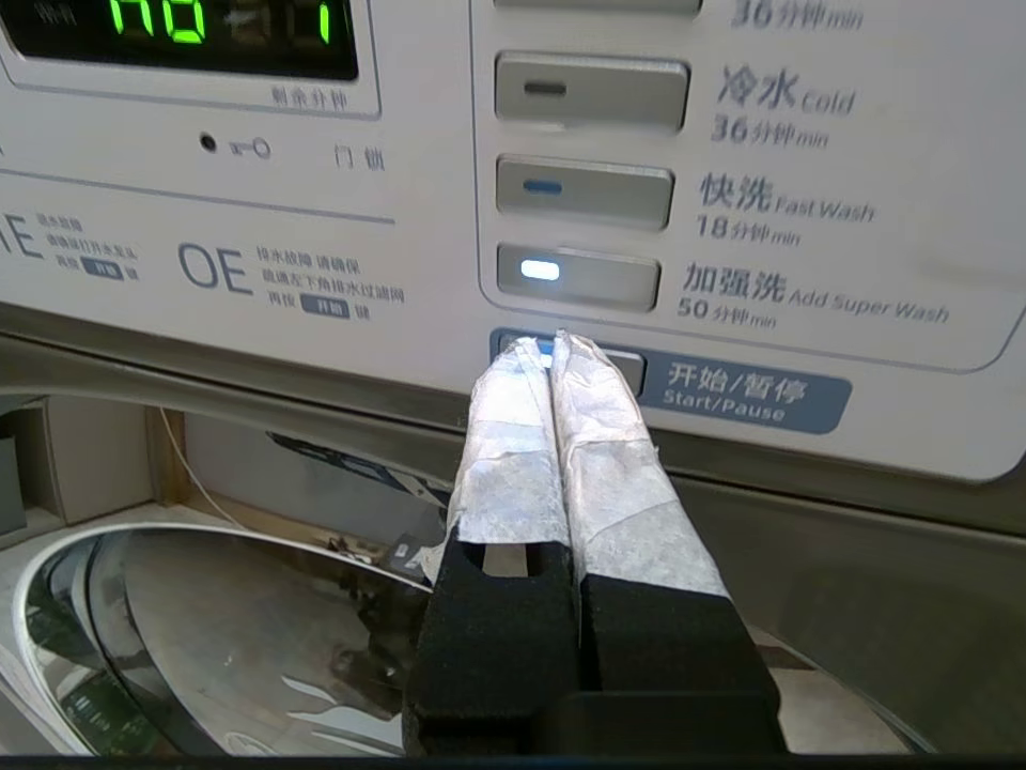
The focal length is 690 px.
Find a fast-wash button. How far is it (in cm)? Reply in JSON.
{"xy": [612, 194], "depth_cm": 13.1}
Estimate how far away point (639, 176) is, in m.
0.128
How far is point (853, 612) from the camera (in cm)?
17.3
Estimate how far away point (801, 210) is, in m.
0.124
